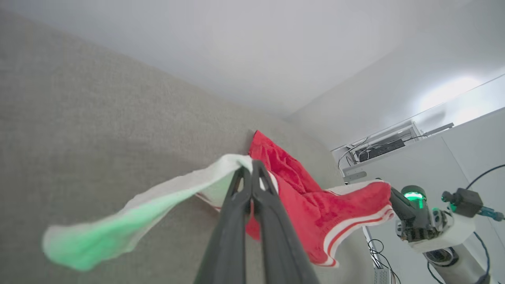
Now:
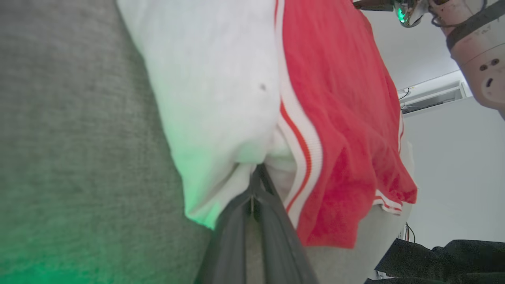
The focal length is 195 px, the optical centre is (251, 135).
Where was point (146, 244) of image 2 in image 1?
out of view
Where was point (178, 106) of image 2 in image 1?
out of view
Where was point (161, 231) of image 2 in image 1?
out of view
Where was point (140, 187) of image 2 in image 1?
out of view
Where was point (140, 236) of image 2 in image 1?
out of view
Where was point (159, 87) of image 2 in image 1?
out of view
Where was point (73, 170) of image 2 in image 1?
out of view
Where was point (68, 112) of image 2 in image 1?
out of view
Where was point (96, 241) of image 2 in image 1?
out of view
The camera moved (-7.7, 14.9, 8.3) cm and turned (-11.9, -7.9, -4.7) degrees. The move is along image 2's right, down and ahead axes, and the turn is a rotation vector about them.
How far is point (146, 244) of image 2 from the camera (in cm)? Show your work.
In image 1: out of view, so can't triangulate
Estimated depth ≈ 6.2 cm
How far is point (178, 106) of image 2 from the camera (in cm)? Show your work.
In image 1: out of view, so can't triangulate
Estimated depth ≈ 6.4 cm
